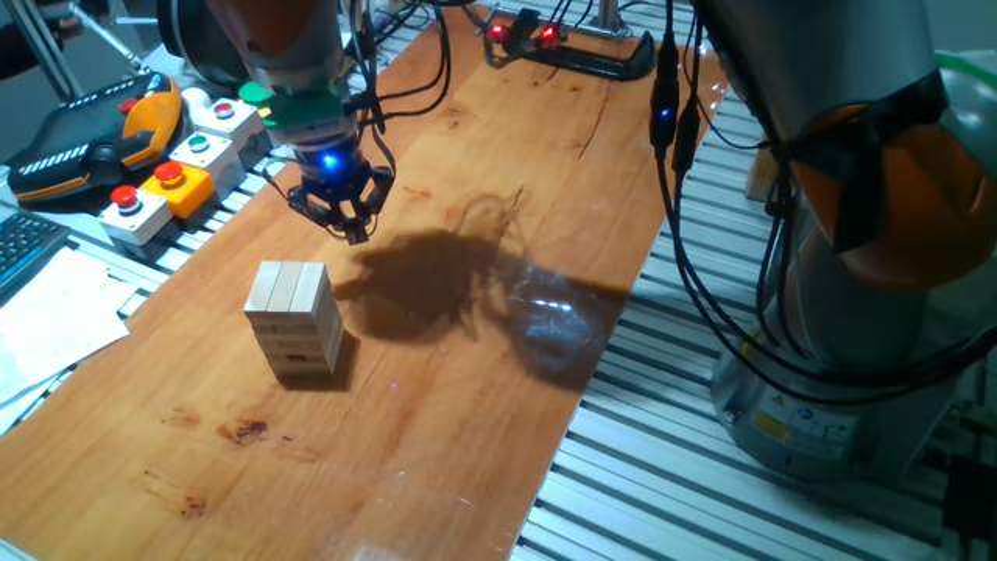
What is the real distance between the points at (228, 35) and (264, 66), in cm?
4.2
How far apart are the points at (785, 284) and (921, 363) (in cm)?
14.0
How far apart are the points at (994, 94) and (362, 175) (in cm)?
63.3
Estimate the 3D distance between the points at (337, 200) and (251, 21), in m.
0.264
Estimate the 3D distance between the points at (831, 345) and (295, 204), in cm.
61.4
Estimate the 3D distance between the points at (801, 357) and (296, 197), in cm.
59.6
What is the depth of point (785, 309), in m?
0.690
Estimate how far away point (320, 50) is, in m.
0.717
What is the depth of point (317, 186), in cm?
86.6
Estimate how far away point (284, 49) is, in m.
0.694
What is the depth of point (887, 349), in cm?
65.1
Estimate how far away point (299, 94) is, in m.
0.743
